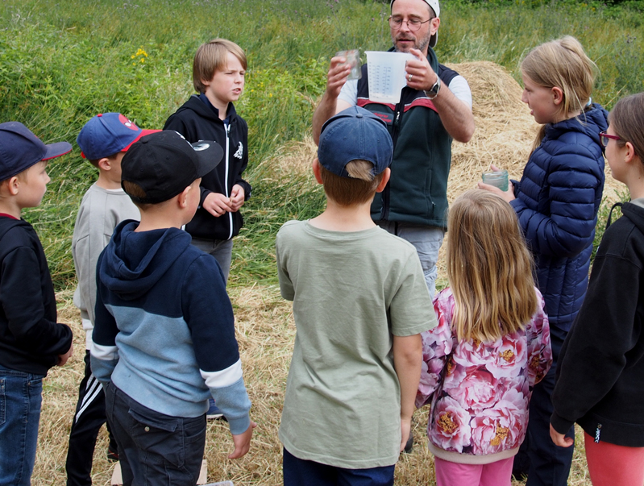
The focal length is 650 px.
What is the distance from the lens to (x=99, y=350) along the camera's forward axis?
2.02m

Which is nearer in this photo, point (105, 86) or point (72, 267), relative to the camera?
point (72, 267)

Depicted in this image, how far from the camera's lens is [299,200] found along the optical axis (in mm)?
5368

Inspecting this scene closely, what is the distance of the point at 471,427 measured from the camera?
2.08 meters

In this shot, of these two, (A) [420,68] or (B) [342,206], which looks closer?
(B) [342,206]

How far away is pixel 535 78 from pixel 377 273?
3.78 feet

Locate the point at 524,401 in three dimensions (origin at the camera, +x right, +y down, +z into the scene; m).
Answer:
(0.67, 0.52, 2.13)

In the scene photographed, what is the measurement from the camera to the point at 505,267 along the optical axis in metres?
2.03

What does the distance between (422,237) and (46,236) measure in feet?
9.92

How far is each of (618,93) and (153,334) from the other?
683cm

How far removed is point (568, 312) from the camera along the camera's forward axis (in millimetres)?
2468

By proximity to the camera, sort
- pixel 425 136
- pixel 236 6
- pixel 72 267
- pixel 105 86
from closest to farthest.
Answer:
pixel 425 136
pixel 72 267
pixel 105 86
pixel 236 6

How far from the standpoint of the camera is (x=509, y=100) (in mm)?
7002

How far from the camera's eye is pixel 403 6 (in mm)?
2808

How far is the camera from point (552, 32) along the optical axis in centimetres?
907

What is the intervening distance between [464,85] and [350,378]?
1.57 m

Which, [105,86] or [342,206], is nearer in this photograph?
[342,206]

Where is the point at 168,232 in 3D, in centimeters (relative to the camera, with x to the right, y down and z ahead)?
(-44, -3, 184)

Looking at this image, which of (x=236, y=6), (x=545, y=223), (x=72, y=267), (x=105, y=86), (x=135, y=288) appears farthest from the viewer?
(x=236, y=6)

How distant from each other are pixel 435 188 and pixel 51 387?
2.18 m

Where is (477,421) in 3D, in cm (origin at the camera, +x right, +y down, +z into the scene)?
(50, 57, 208)

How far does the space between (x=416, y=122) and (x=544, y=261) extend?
0.80 metres

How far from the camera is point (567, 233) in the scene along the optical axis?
2297mm
